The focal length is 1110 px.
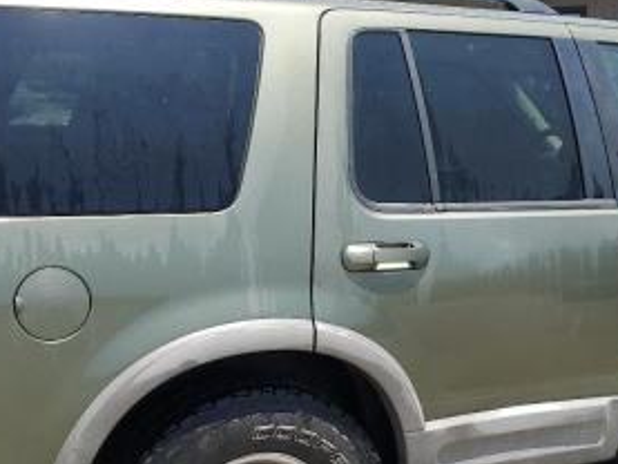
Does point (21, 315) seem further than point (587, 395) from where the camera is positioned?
No

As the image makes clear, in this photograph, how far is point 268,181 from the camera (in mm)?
2947

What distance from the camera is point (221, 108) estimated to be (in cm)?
297

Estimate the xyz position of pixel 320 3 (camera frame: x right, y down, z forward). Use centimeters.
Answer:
(3, -64, 316)

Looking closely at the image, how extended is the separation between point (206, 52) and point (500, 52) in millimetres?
969

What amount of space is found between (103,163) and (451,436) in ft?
4.07

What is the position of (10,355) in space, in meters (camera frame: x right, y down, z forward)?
(-0.70, 0.29, 2.66)

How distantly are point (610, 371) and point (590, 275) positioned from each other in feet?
1.07

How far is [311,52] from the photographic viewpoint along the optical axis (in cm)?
309

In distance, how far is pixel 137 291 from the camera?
109 inches

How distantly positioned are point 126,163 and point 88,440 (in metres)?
0.69

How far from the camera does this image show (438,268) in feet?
10.1

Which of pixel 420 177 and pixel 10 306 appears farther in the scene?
pixel 420 177

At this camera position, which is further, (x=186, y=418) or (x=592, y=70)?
(x=592, y=70)

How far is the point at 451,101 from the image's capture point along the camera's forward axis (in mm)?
3289

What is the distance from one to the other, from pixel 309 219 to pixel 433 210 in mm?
396

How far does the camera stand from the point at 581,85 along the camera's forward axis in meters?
3.50

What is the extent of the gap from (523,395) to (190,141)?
4.06 ft

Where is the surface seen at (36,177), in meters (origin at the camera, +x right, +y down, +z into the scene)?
(-0.65, -0.13, 2.74)

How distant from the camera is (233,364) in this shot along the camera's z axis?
296 centimetres

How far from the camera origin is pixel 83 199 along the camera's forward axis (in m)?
2.77
